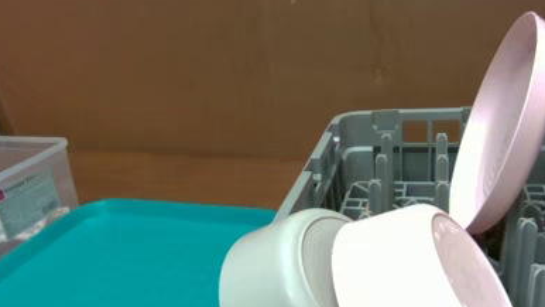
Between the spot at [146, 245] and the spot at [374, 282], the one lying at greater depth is the spot at [146, 245].
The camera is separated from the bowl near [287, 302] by 0.213 m.
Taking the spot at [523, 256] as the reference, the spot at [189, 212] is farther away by 0.249 m.
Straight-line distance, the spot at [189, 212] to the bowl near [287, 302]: 0.342 m.
